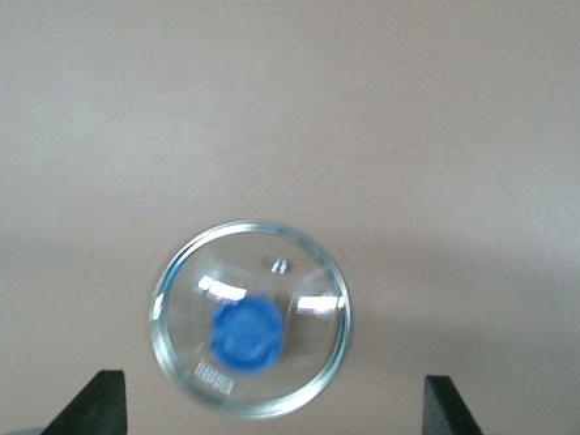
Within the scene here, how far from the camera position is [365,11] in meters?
0.44

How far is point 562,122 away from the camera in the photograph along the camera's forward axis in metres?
0.44

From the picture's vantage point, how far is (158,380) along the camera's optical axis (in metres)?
0.45

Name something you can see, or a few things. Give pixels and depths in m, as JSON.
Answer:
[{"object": "lid", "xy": [252, 319], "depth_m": 0.398}]

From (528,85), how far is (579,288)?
18.8cm

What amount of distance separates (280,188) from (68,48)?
22.1 cm

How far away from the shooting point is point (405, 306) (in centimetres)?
44.9

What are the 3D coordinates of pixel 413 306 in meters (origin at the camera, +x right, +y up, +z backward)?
(0.110, -0.079, -0.449)

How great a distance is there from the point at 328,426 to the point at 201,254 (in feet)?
0.63

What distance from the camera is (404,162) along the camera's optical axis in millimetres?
445

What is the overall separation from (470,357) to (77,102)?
1.361 ft

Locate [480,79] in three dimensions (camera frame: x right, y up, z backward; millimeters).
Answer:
(169, 123, -441)

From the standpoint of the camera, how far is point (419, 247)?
17.61 inches

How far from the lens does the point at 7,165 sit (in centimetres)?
44.7

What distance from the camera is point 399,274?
0.45 metres
